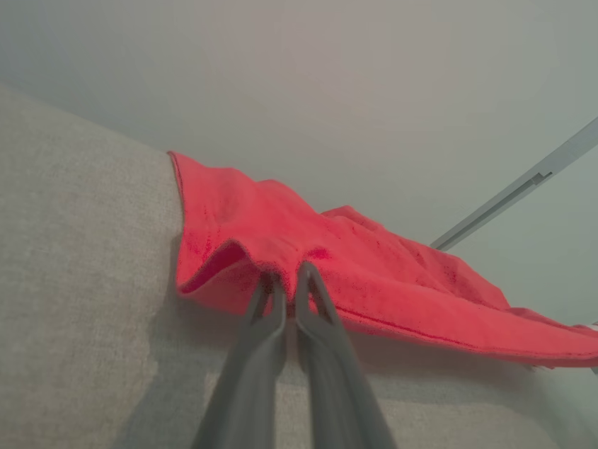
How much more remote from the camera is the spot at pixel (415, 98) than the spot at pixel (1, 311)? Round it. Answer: The spot at pixel (415, 98) is 35 centimeters farther back.
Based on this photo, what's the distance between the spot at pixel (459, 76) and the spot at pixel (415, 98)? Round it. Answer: It comes to 6 centimeters.
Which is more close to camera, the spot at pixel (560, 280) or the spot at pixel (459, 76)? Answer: That would be the spot at pixel (459, 76).
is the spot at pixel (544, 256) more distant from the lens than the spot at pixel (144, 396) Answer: yes
